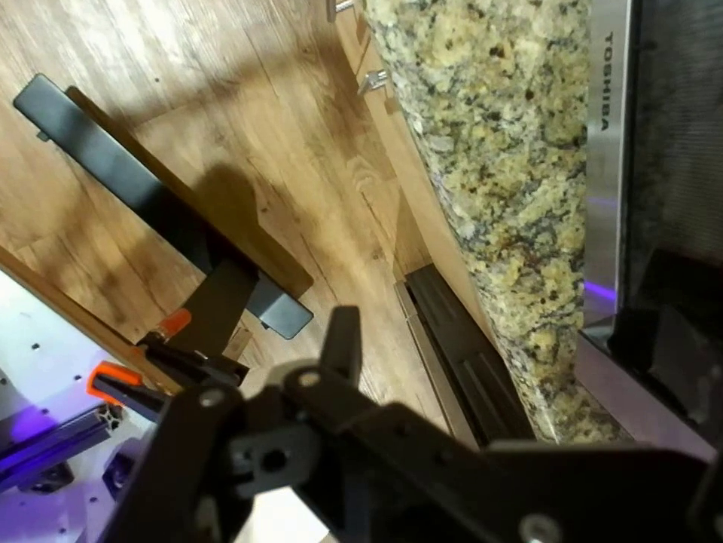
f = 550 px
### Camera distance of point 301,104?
approx. 117.3 cm

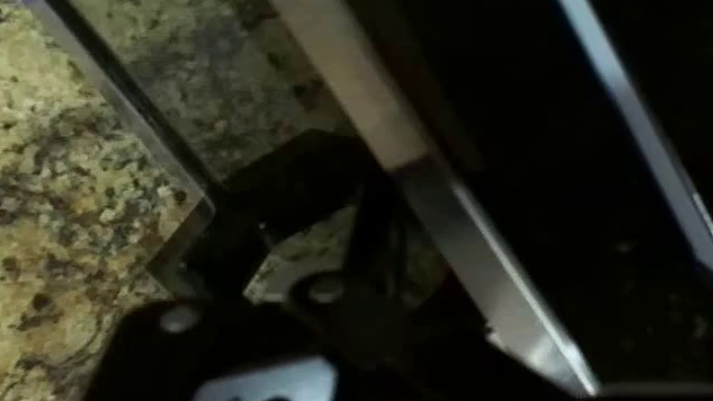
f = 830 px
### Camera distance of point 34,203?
approx. 37.7 cm

